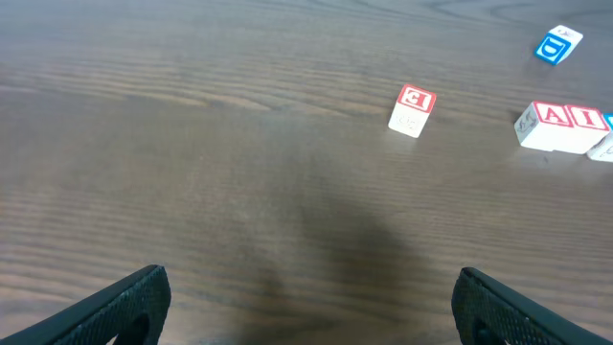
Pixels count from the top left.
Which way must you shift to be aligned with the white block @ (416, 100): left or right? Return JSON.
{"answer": "right"}
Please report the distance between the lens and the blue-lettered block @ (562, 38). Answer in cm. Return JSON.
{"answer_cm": 35.5}
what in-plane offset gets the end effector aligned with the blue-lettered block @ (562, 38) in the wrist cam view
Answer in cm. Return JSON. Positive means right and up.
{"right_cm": 29.2, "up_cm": 5.5}
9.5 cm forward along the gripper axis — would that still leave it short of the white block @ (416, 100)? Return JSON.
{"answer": true}
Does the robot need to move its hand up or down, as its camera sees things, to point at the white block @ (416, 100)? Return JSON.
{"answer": "up"}
